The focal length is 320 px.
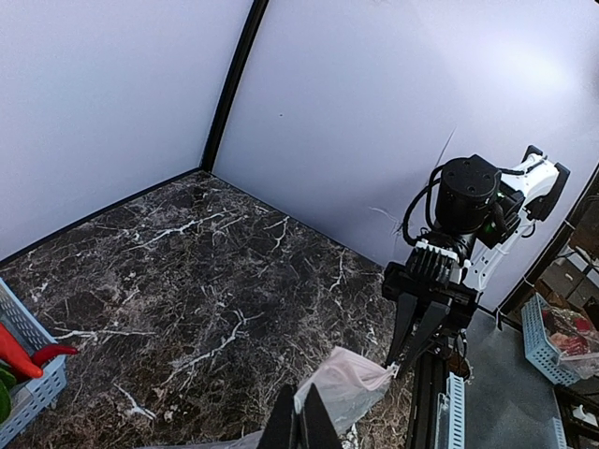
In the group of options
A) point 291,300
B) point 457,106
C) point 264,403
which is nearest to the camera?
point 264,403

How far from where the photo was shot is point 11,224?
15.91 inches

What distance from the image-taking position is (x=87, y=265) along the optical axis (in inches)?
18.65

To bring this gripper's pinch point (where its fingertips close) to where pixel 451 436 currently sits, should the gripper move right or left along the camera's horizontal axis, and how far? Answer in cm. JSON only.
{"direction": "right", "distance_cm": 3.4}

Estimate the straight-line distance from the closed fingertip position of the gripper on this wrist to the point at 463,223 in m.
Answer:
0.27

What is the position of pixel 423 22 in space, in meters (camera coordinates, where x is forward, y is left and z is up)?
(0.620, -0.317, 0.487)

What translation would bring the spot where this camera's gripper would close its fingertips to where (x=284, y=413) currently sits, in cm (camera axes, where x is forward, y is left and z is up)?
(-1.5, 0.4, 0.3)

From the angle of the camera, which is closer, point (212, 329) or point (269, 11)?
point (212, 329)

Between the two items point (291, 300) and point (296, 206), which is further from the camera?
point (296, 206)

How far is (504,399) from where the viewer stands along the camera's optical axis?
534mm

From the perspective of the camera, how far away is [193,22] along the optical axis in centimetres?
59.3

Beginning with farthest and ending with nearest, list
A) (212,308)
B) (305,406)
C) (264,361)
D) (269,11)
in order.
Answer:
(269,11), (212,308), (264,361), (305,406)

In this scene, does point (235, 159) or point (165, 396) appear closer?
point (165, 396)

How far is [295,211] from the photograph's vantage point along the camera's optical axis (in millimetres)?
948

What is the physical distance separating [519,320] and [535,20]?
87.1 centimetres

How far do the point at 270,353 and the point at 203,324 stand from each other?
0.12m

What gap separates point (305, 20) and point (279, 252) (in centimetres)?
60.1

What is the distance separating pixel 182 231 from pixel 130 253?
0.440 ft

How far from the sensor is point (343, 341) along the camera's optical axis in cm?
55.6

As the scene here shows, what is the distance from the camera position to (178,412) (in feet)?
0.24

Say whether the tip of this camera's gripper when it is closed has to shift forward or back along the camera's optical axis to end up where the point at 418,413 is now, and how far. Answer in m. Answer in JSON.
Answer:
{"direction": "back", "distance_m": 0.023}

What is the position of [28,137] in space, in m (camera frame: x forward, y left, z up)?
(0.378, 0.418, 0.140)

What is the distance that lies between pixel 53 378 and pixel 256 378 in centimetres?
28.1

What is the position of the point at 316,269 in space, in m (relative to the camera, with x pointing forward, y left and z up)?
(0.712, -0.057, -0.098)

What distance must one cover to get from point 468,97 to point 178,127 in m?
0.72

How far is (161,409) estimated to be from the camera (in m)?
0.34

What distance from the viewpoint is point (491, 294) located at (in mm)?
810
